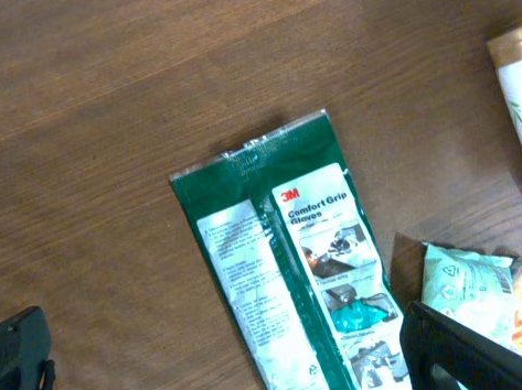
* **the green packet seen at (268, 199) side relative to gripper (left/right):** right
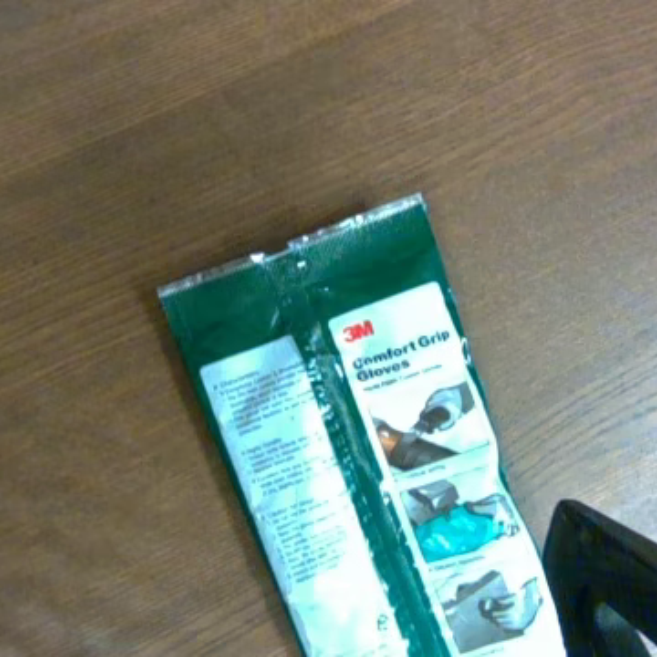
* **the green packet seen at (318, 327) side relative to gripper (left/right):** right
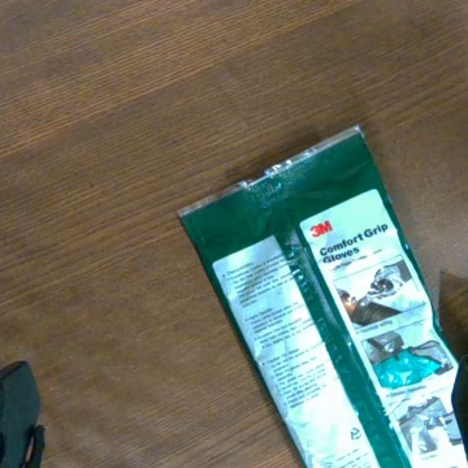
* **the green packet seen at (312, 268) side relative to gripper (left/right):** right
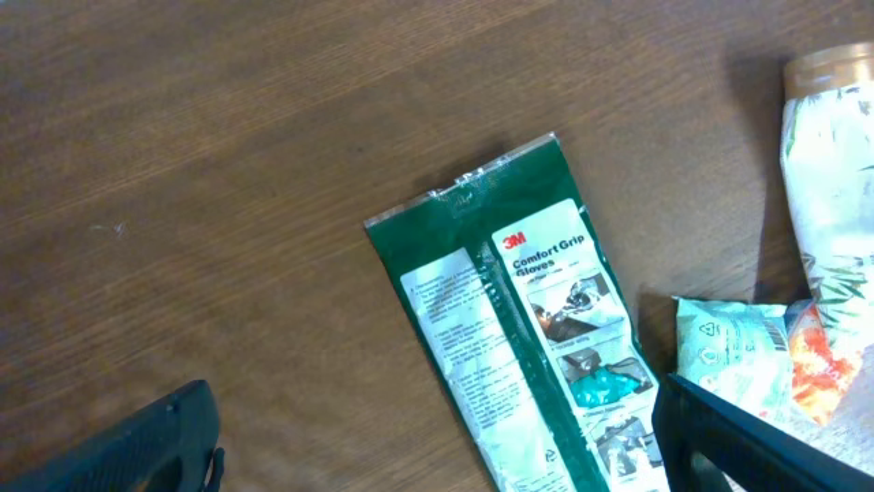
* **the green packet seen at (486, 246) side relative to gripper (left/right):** right
